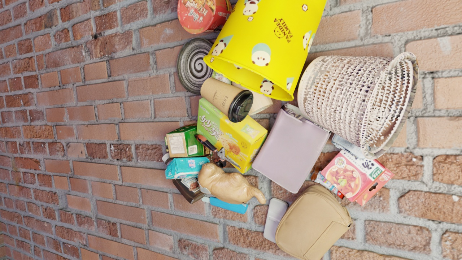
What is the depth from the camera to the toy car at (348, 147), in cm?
78.1
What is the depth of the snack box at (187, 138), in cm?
107.6
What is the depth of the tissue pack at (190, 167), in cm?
107.1
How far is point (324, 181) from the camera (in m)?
0.86
